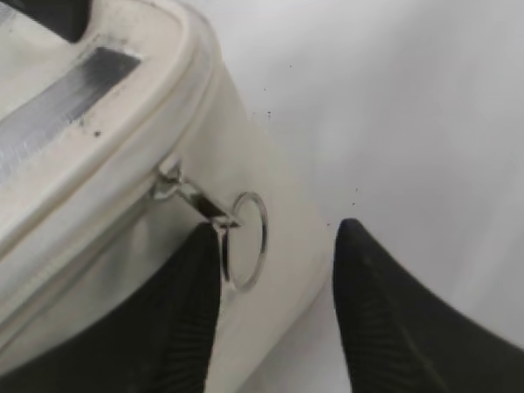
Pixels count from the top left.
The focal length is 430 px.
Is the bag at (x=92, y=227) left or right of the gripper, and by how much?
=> 3.9 centimetres to the left
